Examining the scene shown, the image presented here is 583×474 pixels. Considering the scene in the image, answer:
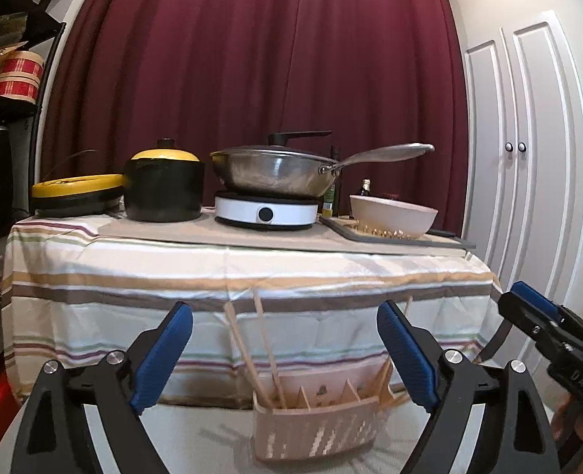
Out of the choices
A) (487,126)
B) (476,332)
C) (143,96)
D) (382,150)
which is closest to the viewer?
(382,150)

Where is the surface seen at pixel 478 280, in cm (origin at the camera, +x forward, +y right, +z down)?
(48.7, 44.5, 10.4)

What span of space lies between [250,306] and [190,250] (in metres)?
0.150

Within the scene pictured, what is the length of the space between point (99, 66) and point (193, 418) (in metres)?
1.157

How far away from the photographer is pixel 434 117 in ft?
2.717

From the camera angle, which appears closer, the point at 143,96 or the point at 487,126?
the point at 143,96

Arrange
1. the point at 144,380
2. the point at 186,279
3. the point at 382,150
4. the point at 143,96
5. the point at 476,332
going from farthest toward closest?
the point at 143,96
the point at 476,332
the point at 382,150
the point at 186,279
the point at 144,380

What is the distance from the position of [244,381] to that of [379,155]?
503 millimetres

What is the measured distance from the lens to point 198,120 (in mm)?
826

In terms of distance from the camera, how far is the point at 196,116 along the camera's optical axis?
32.40 inches

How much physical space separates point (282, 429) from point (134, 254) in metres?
0.373

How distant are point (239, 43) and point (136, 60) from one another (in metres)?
0.404

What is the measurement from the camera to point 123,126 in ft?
2.391

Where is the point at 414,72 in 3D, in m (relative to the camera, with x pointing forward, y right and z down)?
(0.856, 0.541, -0.717)

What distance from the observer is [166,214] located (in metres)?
0.537

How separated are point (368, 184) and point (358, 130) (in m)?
0.236

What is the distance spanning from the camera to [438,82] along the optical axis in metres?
0.774

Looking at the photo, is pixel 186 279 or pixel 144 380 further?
pixel 186 279

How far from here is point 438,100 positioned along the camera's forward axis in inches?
31.25

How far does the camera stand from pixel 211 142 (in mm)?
845

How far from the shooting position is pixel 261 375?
268 millimetres

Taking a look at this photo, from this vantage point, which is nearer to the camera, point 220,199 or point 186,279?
point 186,279

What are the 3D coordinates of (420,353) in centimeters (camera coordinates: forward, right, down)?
(7.5, 4.5, 4.1)
